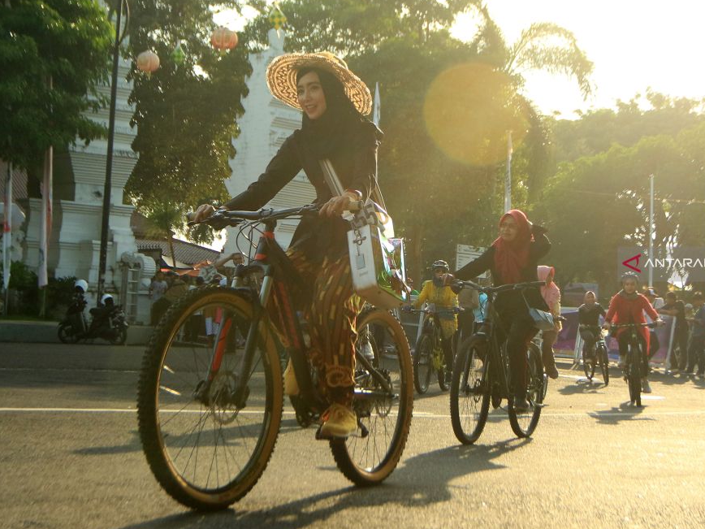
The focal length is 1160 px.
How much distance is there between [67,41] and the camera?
21271 mm

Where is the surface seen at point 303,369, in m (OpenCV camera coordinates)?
(-0.20, 0.43, 4.80)

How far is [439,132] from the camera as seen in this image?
36437 mm

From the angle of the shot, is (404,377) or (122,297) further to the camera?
(122,297)

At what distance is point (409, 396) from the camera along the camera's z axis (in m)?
5.55

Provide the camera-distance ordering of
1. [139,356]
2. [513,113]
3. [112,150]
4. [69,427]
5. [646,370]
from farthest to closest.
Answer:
[513,113]
[112,150]
[139,356]
[646,370]
[69,427]

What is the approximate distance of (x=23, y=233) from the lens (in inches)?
1143

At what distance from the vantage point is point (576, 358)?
22938 mm

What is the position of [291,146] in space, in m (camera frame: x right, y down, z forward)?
(-0.29, -0.55, 5.41)

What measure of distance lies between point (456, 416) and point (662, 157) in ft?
198

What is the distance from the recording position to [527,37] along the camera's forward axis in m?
34.8

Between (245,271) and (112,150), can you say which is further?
(112,150)

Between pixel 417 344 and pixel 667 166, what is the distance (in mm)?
53691

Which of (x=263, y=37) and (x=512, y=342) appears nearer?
(x=512, y=342)

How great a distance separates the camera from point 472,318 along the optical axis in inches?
631

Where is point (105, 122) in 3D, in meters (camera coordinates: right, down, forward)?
(-6.28, -3.61, 29.39)

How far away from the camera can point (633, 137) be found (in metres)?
78.3

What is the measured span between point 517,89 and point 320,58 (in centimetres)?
3082

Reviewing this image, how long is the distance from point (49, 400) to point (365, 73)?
29323mm

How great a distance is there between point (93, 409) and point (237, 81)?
30.7 m

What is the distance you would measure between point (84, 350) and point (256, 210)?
46.2 ft

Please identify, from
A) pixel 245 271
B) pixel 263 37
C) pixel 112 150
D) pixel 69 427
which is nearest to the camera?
pixel 245 271

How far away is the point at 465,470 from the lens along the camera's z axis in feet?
20.6
